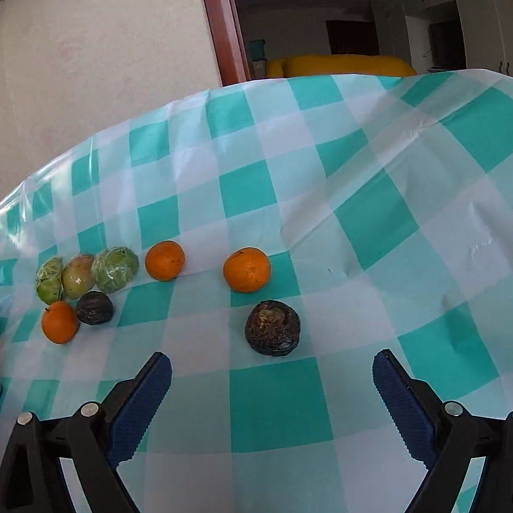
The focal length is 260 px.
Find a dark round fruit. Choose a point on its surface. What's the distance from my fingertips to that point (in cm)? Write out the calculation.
Where the fingertips would meet: pixel (275, 355), depth: about 12.9 cm
Dark round fruit: pixel (272, 324), depth: about 16.4 cm
Forward = object depth - fingertip depth = 16.4 - 12.9 = 3.5 cm
Right of the fingertips: about -0.2 cm
Down from the fingertips: about -1.1 cm
Straight-line distance = sqrt(forward^2 + right^2 + down^2) = sqrt(3.5^2 + (-0.2)^2 + (-1.1)^2) = 3.7 cm
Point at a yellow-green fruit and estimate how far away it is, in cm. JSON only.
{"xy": [76, 276], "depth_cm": 25.4}
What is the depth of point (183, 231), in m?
0.280
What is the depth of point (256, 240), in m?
0.259
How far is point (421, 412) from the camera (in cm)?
6.6
